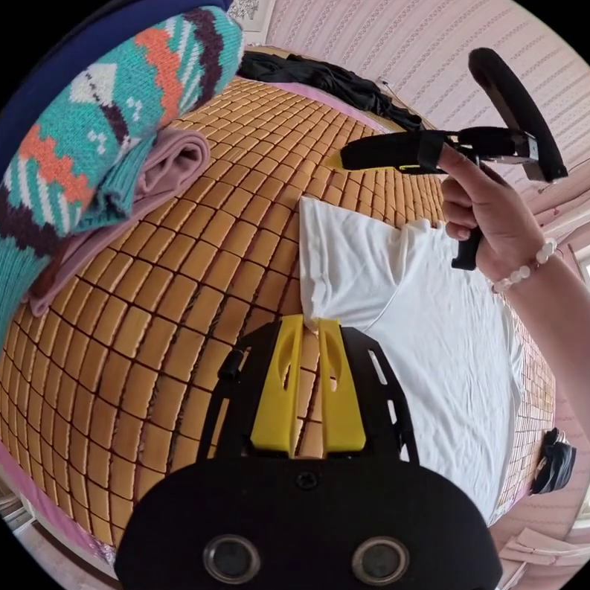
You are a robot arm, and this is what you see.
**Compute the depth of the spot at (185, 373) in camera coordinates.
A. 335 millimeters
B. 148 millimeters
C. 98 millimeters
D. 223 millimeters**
B

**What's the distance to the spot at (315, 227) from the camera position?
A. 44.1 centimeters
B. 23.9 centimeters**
B

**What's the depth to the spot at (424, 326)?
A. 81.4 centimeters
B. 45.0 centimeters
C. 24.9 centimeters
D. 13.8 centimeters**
C

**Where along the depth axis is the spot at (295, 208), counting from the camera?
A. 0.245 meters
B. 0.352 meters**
A

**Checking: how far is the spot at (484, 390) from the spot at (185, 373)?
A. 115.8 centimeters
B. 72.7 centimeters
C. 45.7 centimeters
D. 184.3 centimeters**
C

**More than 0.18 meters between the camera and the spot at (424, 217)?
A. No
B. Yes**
B

